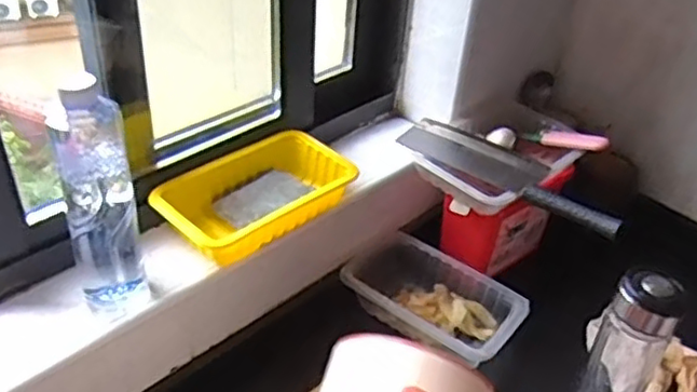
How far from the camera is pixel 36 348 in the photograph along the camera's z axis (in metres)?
0.634

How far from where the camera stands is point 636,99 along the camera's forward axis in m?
1.005

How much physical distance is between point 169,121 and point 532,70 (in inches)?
45.84

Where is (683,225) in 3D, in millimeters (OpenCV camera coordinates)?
(494, 43, 1018)

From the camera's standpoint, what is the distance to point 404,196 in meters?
0.889

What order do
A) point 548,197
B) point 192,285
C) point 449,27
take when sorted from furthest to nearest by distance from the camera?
point 449,27 → point 548,197 → point 192,285

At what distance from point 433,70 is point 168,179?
0.373 meters

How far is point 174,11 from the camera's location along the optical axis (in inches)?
71.08

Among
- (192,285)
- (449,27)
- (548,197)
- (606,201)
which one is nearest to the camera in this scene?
(192,285)

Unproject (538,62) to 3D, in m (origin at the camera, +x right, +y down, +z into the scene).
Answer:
(0.288, -0.202, 1.044)

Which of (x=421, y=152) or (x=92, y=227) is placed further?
(x=421, y=152)

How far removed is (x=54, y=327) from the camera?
2.138ft

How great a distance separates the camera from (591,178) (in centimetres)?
106.8

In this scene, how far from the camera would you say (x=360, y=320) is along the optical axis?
873 mm

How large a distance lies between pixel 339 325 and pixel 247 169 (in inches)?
8.92

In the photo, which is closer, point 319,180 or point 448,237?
point 319,180

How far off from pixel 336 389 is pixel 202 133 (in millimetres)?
342

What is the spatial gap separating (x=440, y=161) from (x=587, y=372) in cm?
30.1

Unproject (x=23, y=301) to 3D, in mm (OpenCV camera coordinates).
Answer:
(-312, 101, 664)

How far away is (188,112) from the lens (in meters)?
1.945

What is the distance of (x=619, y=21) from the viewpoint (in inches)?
38.48

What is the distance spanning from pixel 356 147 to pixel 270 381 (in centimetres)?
31.9
